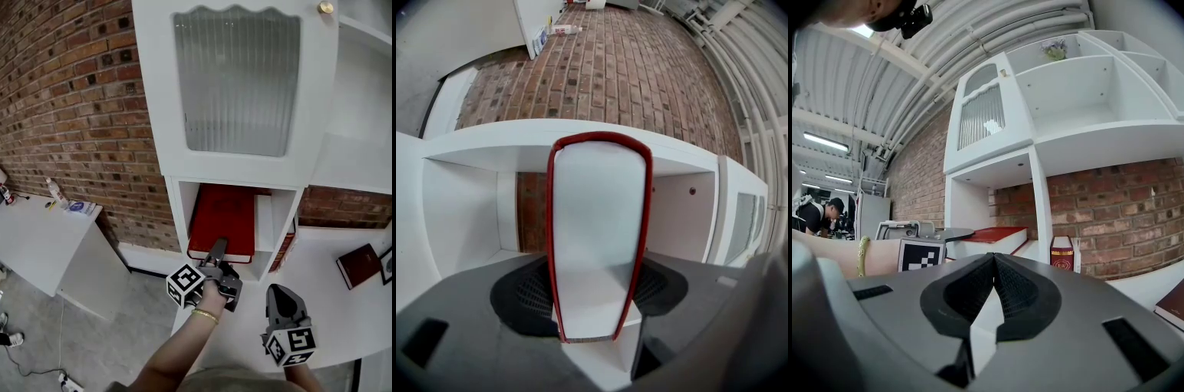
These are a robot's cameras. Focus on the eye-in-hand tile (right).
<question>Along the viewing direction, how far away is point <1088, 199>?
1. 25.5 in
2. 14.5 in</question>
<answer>2.</answer>
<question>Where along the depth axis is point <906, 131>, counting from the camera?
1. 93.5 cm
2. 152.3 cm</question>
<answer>2.</answer>
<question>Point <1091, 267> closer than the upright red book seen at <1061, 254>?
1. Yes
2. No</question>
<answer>2.</answer>
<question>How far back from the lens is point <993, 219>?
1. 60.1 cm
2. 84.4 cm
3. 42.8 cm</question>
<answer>1.</answer>
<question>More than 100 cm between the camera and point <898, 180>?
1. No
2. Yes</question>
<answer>2.</answer>
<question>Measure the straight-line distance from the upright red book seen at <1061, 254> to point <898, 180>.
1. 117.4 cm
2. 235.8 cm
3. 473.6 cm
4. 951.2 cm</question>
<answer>2.</answer>
